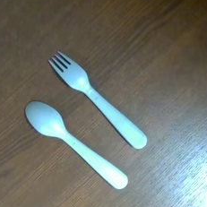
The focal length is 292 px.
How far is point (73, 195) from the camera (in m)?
0.375
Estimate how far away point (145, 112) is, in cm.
37.6
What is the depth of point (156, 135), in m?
0.380
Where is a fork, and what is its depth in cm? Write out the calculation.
Position in the image: (96, 99)
Endpoints: (54, 56), (145, 146)
Size in pixels = sqrt((145 - 54)^2 + (146 - 56)^2) = 128 px
Physical size ≈ 16.1 cm
Distance from the camera = focal length * physical size / size in pixels = 292 * 16.1 / 128 = 36.7 cm
